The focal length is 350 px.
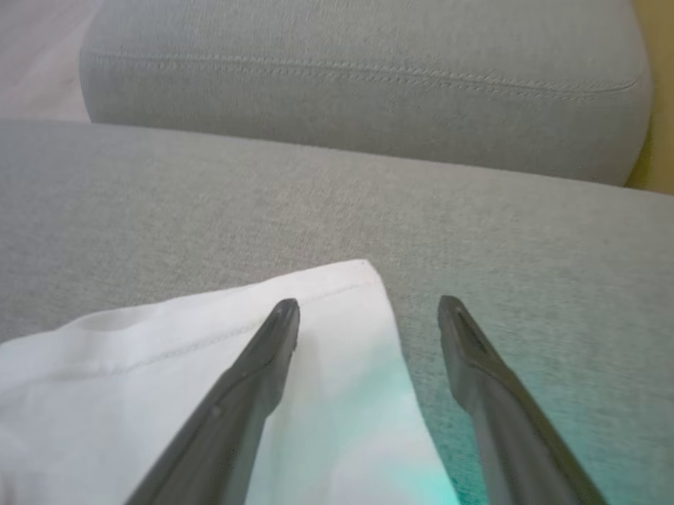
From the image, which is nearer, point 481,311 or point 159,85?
point 481,311

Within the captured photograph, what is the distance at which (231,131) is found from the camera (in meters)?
0.343

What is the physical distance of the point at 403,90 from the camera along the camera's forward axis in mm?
288

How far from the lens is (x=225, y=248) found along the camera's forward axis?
0.491 feet

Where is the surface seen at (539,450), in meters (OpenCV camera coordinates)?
(0.036, 0.035, 0.056)

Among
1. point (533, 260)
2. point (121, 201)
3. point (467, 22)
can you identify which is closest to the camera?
point (533, 260)

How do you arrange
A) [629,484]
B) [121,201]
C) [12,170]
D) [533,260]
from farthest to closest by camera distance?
[12,170] > [121,201] > [533,260] > [629,484]

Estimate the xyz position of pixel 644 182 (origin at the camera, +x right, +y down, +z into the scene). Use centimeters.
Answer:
(30.1, -7.0, 31.7)

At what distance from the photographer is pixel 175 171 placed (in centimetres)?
18.8

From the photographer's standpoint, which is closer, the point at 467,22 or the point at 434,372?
the point at 434,372

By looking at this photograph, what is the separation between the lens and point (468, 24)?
0.284 meters

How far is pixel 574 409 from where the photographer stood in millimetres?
96

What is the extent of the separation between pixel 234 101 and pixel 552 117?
0.272 m

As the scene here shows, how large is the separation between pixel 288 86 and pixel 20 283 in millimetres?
241

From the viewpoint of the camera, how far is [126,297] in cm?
13.9

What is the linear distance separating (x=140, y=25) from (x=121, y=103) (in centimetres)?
7.4

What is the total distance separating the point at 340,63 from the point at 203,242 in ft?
0.706

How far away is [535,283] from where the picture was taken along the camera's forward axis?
123mm

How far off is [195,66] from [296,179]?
0.221 m

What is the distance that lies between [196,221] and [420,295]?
0.106 metres

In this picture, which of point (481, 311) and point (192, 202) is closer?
point (481, 311)

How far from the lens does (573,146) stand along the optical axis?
282mm

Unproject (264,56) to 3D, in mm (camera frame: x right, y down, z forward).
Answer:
(-61, -166, 310)
